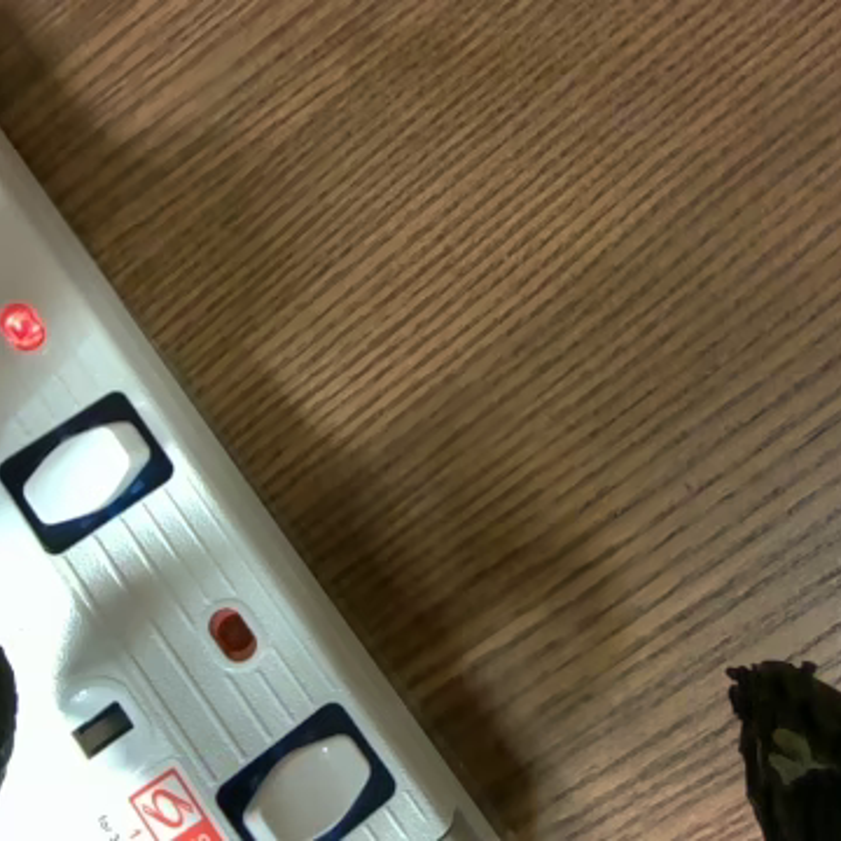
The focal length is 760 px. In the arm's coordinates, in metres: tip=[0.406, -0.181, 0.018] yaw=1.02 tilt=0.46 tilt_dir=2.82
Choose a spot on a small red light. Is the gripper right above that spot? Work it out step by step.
Small red light: at (22, 325)
Where the gripper would land: (399, 636)
Gap right in the picture ≈ -0.054 m
Gap up in the picture ≈ 0.049 m
Picture right, in the arm's axes = (cos(yaw), sin(yaw)) = (cos(1.02), sin(1.02)) = (0.523, 0.852)
Picture up, in the arm's axes = (-sin(yaw), cos(yaw)) = (-0.852, 0.523)
Move = gap right × picture right + gap up × picture up = -0.054 × (0.523, 0.852) + 0.049 × (-0.852, 0.523) = (-0.070, -0.020) m
New position = tip + move = (0.406, -0.181) + (-0.070, -0.020) = (0.336, -0.201) m
Length of the move = √((-0.070)² + (-0.020)²) = 0.073 m
Lined up (within 0.02 m)? 0.073 ≥ 0.02, so no
